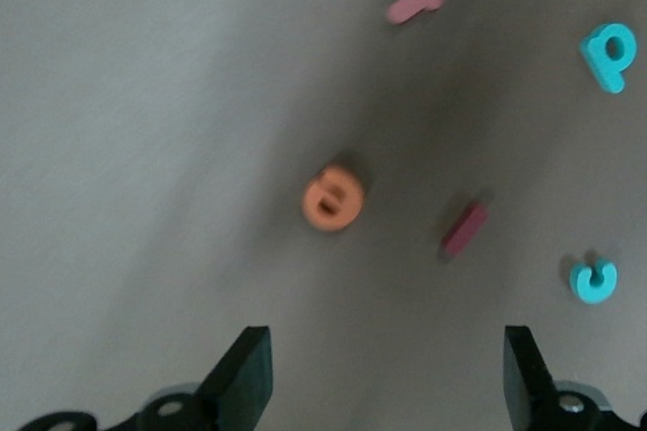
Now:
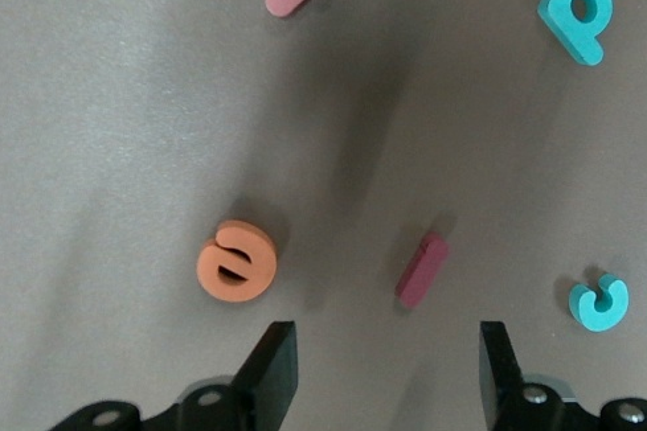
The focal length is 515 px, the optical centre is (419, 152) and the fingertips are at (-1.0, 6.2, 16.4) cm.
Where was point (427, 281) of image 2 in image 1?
[466, 239]
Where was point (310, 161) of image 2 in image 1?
[397, 133]
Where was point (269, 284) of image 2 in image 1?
[351, 221]
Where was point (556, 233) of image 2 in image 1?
[568, 219]
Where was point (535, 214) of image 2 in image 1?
[554, 202]
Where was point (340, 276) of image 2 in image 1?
[402, 225]
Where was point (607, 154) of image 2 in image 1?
[616, 163]
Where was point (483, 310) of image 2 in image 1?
[503, 270]
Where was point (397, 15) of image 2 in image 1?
[477, 34]
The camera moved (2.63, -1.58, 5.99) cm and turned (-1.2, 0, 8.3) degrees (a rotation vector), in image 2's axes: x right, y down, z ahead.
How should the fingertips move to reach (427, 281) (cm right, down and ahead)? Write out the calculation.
In image 1: (466, 239)
Lens distortion: small
Without the rotation = (466, 239) rotated by (1.2, 0, -8.3) degrees = (477, 220)
Disparity in y = 220 - 281 = -61 px
Pixels from centre = 220 - 152 = 68 px
Depth = (focal length * move down - pixels from centre * move ahead) / disparity = (515 * (-1.58) - 68 * 5.99) / (-61) = (-813.7 - 407.32) / (-61) = -1221.02 / (-61) = 20.0 cm
Right of the camera = (x - centre x) * depth / focal length = (427 - 419) * 20.0 / 515 = 0.3 cm
Down from the camera = (y - centre y) * depth / focal length = (281 - 152) * 20.0 / 515 = 5.0 cm
Offset = (right, down, depth) - fingertips = (0.3, 5.0, 20.0) - (-1.0, 6.2, 16.4) = (1.3, -1.2, 3.6) cm
Would the fingertips close on that exact spot? no
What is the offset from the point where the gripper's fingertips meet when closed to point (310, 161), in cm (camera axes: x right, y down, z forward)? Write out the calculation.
In image 1: (397, 133)
Lens distortion: small
Without the rotation = (397, 133) rotated by (1.2, 0, -8.3) degrees = (394, 126)
Disparity in x = 394 - 310 = 84 px
Pixels from centre = 394 - 419 = -25 px
Depth = (focal length * move right - pixels from centre * move ahead) / disparity = (515 * 2.63 - (-25) * 5.99) / 84 = (1354.45 - (-149.75)) / 84 = 1504.2 / 84 = 17.9 cm
Right of the camera = (x - centre x) * depth / focal length = (310 - 419) * 17.9 / 515 = -3.8 cm
Down from the camera = (y - centre y) * depth / focal length = (161 - 152) * 17.9 / 515 = 0.3 cm
Offset = (right, down, depth) - fingertips = (-3.8, 0.3, 17.9) - (-1.0, 6.2, 16.4) = (-2.8, -5.9, 1.5) cm
Would the fingertips close on that exact spot? no
